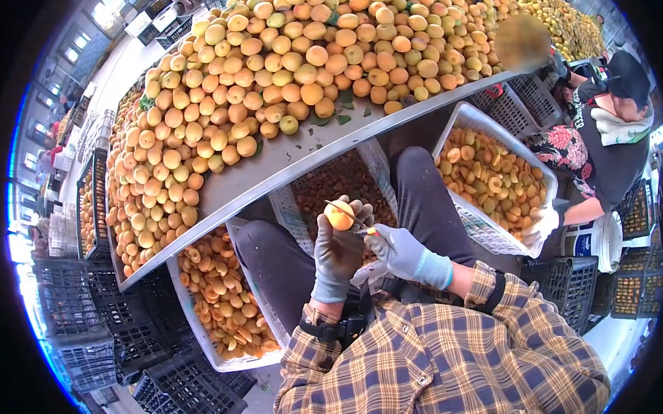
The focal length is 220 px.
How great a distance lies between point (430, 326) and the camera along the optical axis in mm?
241

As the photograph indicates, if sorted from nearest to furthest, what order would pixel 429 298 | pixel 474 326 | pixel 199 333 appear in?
pixel 474 326, pixel 429 298, pixel 199 333

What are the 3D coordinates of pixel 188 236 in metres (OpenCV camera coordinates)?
(-0.342, 0.071, 0.439)

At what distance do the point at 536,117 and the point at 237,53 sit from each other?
4.531ft

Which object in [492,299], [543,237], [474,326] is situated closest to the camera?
[474,326]

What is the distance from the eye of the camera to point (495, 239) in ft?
2.12

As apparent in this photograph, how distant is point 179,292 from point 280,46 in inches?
34.06

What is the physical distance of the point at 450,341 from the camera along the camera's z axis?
195 mm

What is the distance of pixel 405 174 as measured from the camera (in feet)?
1.40

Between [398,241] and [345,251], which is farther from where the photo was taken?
[345,251]

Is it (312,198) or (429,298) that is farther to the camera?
(312,198)

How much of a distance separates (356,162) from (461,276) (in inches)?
26.96

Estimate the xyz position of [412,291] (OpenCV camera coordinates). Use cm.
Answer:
(14.9, 16.0, 36.8)

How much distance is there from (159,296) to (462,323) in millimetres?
1297

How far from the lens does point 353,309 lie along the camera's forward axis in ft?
1.32

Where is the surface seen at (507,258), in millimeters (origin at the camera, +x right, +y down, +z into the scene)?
(830, 251, 768)

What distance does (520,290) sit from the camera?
231 millimetres

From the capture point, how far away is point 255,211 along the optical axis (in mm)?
1001

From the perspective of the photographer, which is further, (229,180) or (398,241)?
(229,180)

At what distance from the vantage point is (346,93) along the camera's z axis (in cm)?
50.9

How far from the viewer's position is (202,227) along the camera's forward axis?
1.446 feet

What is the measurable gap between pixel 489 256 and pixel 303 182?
92.4 cm

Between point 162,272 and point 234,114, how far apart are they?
0.98 meters
